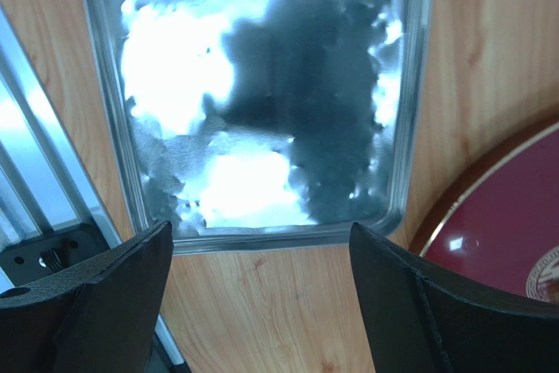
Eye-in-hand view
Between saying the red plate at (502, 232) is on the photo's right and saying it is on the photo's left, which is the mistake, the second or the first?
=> the second
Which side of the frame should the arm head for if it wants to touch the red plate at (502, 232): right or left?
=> right
